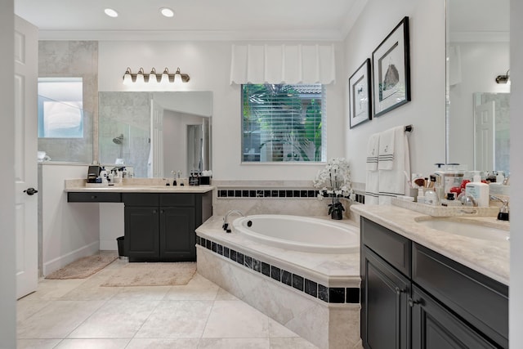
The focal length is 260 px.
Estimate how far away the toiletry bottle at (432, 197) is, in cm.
135.2
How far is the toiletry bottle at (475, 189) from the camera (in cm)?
120.8
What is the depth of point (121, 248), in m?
2.924
